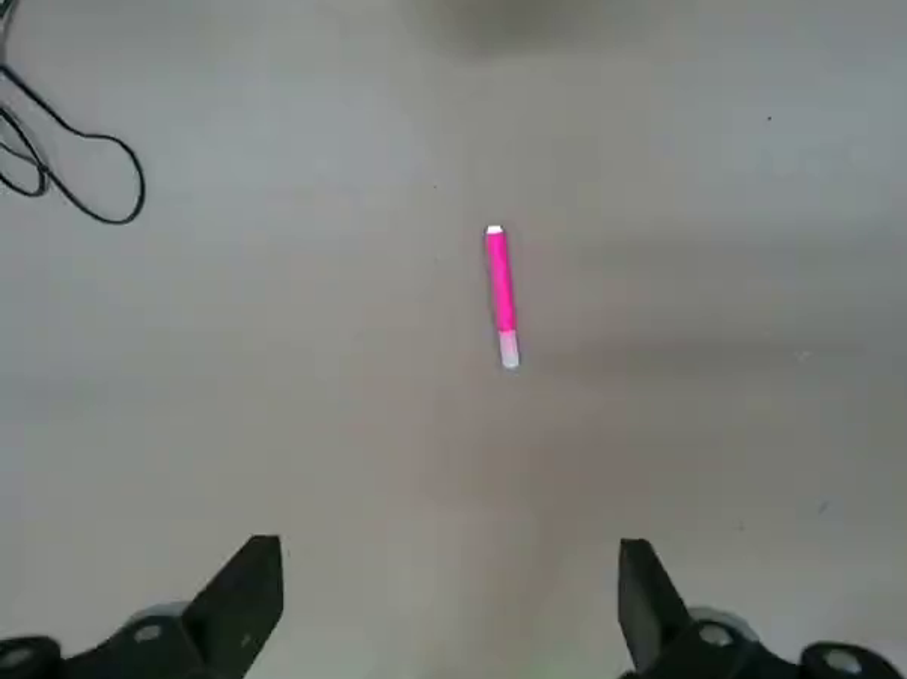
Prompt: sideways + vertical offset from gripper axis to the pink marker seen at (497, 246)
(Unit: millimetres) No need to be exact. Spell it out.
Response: Right by thirteen millimetres; up by one hundred four millimetres.

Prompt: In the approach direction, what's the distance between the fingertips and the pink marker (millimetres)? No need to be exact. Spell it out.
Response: Three hundred eighty-nine millimetres.

